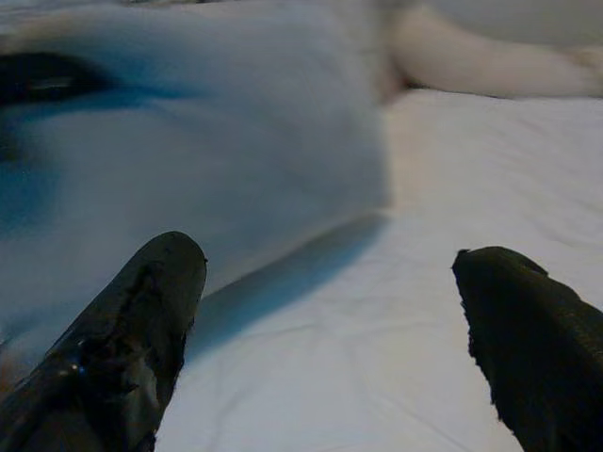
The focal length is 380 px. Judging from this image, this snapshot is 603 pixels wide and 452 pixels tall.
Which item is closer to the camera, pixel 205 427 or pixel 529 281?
pixel 529 281

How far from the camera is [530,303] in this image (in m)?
0.072

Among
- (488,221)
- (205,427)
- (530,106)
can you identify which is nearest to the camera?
(205,427)

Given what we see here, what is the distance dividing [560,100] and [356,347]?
2.796ft

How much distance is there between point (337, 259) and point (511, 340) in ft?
1.146

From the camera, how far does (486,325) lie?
87mm

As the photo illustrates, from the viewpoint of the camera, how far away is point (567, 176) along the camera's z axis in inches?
22.47

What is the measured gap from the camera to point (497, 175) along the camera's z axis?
1.923 feet

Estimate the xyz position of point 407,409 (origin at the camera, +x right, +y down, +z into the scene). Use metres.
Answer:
(0.077, 0.135, 0.276)

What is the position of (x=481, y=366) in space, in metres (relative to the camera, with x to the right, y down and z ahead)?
(0.042, 0.034, 0.089)

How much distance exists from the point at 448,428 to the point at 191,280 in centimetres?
24.9

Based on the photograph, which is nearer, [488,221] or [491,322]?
[491,322]

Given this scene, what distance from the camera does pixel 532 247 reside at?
43.1 centimetres

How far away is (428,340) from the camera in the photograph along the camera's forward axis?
325 millimetres

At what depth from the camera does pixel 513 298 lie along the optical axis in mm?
78

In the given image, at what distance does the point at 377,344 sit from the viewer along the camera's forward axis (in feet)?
1.069

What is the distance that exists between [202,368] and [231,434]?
0.208 feet

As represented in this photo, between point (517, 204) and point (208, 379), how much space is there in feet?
1.458

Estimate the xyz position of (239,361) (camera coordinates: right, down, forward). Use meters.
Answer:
(-0.051, 0.115, 0.318)

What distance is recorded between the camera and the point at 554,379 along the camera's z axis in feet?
0.214

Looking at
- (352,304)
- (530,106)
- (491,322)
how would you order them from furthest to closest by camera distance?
(530,106), (352,304), (491,322)

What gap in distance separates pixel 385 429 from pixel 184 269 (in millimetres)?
237

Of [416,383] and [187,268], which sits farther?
[416,383]
